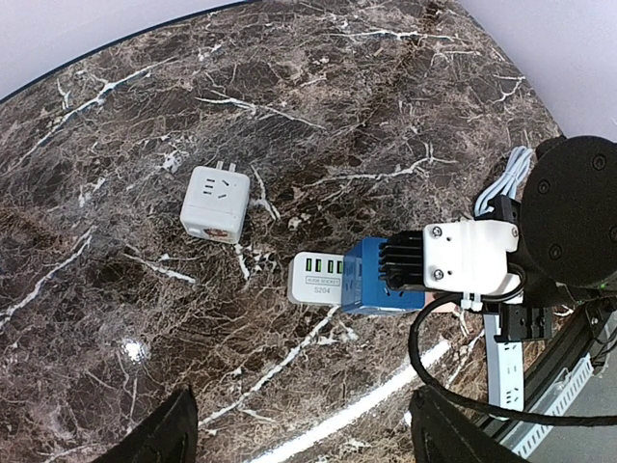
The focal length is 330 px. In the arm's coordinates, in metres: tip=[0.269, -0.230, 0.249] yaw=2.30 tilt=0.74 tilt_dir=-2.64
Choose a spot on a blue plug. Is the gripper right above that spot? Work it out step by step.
Blue plug: at (367, 296)
Where the gripper would land: (259, 355)
Offset right in the image ≈ 0.081 m
Offset up in the image ≈ 0.051 m
Image right, in the arm's axes = (cos(yaw), sin(yaw)) = (cos(2.30), sin(2.30)) = (-0.666, 0.746)
Image up, in the arm's axes = (-sin(yaw), cos(yaw)) = (-0.746, -0.666)
Move = offset right × image right + offset up × image up = 0.081 × (-0.666, 0.746) + 0.051 × (-0.746, -0.666) = (-0.092, 0.026) m
New position = tip + move = (0.269, -0.230) + (-0.092, 0.026) = (0.177, -0.204) m
Distance to move = √((-0.092)² + 0.026²) = 0.096 m
Lined up (within 0.02 m)? 0.096 ≥ 0.02, so no
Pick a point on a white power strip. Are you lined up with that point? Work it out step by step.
White power strip: at (315, 272)
Where the gripper would land: (259, 355)
Offset right in the image ≈ 0.052 m
Offset up in the image ≈ 0.082 m
Image right, in the arm's axes = (cos(yaw), sin(yaw)) = (cos(2.30), sin(2.30)) = (-0.666, 0.746)
Image up, in the arm's axes = (-sin(yaw), cos(yaw)) = (-0.746, -0.666)
Move = offset right × image right + offset up × image up = 0.052 × (-0.666, 0.746) + 0.082 × (-0.746, -0.666) = (-0.096, -0.016) m
New position = tip + move = (0.269, -0.230) + (-0.096, -0.016) = (0.173, -0.246) m
Distance to move = √((-0.096)² + (-0.016)²) = 0.097 m
Lined up (within 0.02 m)? 0.097 ≥ 0.02, so no
